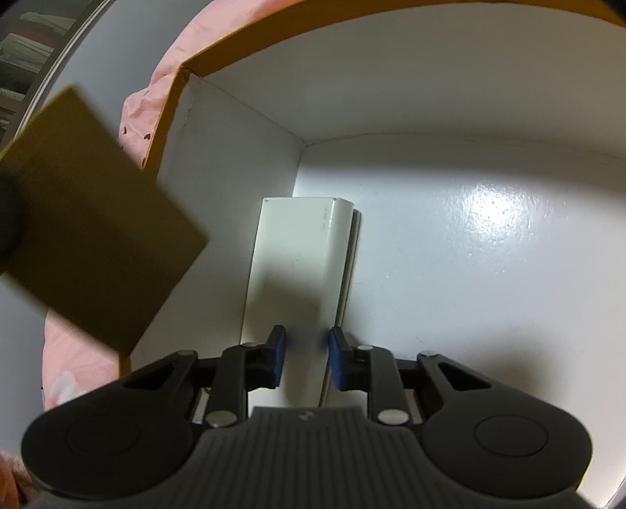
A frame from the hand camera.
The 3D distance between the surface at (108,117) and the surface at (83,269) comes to 1.354m.
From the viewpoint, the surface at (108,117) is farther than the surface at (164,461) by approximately 0.904m.
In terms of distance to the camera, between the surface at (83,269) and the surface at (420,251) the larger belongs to the surface at (420,251).
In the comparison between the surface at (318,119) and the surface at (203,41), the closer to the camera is the surface at (318,119).
